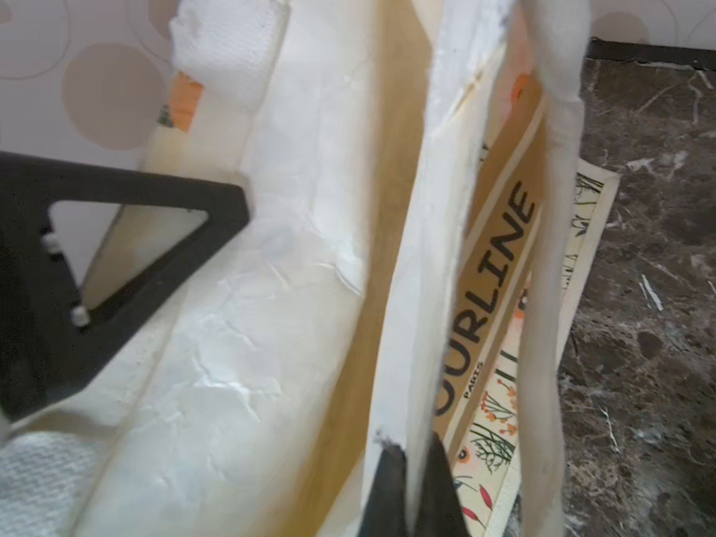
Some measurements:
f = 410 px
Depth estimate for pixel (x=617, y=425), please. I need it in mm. 268 mm
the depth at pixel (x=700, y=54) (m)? 0.313 m
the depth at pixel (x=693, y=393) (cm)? 25.2 cm
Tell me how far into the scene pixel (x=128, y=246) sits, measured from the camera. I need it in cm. 15.5 cm
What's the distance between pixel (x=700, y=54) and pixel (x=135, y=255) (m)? 0.446 m
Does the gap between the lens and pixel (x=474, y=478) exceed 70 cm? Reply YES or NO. NO
